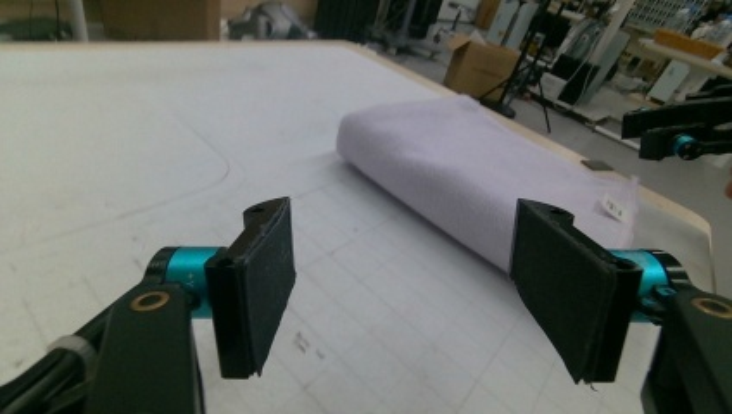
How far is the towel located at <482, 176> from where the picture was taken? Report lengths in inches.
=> Approximately 9.3in
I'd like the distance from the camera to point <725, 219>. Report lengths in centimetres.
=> Approximately 210.7cm
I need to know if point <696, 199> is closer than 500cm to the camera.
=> Yes
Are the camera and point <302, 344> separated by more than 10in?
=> No
